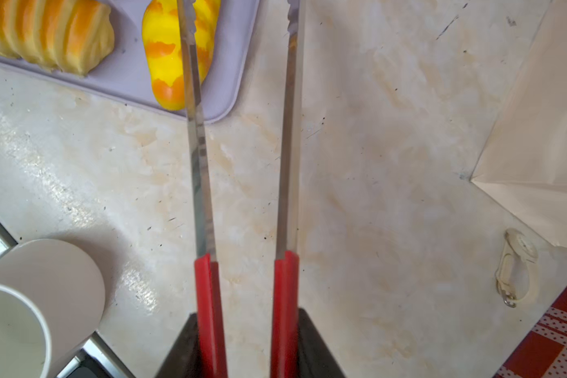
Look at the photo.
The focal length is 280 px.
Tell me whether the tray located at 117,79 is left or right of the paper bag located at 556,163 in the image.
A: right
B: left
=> B
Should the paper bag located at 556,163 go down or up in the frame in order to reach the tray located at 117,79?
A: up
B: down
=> A
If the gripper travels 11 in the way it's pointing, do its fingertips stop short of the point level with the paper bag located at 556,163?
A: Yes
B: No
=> B
